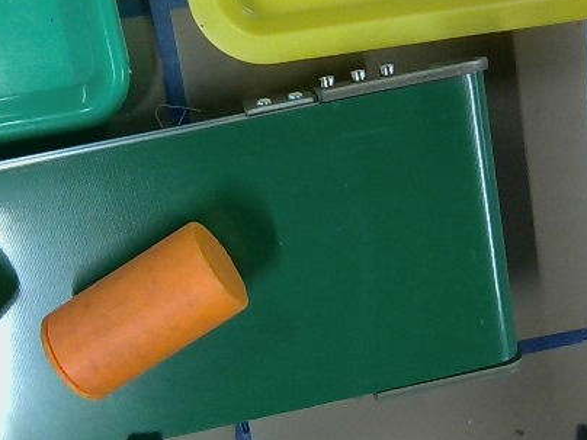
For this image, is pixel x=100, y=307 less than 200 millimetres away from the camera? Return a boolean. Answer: false
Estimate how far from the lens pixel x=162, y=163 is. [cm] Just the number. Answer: 31.1
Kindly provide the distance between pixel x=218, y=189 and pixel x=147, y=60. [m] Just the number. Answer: 0.095
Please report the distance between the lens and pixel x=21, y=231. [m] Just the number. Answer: 0.317
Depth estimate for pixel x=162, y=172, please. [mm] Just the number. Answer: 312
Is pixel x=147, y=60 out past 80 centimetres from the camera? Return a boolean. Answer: false
